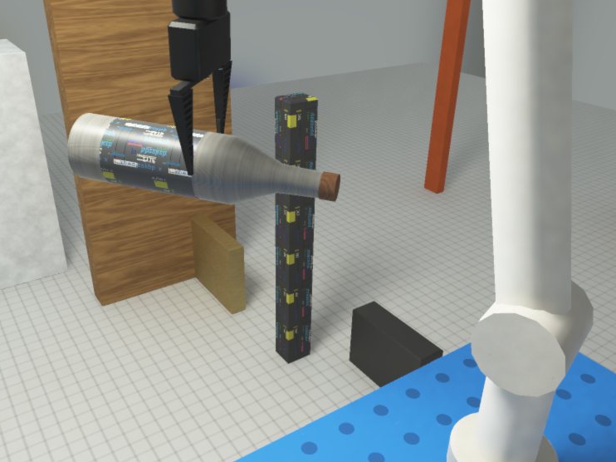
How far back from the lens is the point at (543, 423) in metres? Reply in plain English. The depth at the point at (543, 423) is 0.501 m.
Of the point at (551, 56) and the bottle at (165, 166), which sits deeper in the scene? Reply in plain English. Comparing how far the point at (551, 56) and the bottle at (165, 166) are from the camera, the farther is the bottle at (165, 166).
Checking: how far is the point at (513, 446) from my camera right now in metres? Reply in plain English. From the viewpoint of this photo, the point at (513, 446) is 0.505 m away.
Could you estimate how far the point at (541, 410) is from the camera in metres? Reply in plain English. The camera is separated from the point at (541, 410) by 0.488 m.
If you measured straight from the point at (357, 302) to the point at (551, 56) with a ruler, what would you get in metres? Reply in plain English. Going straight from the point at (357, 302) to the point at (551, 56) covers 1.800 m.
What's the z-distance of the point at (357, 302) from the camera in metres? Reply in plain English. The point at (357, 302) is at a depth of 2.144 m.
the depth at the point at (203, 119) in metres? Reply in plain English. Along the camera's viewing axis, the point at (203, 119) is 2.027 m out.
Estimate the true distance between the bottle at (165, 166) and the point at (111, 191). (Unit: metres) Reply in plain English. The estimated distance from the point at (111, 191) to the bottle at (165, 166) is 1.400 m.
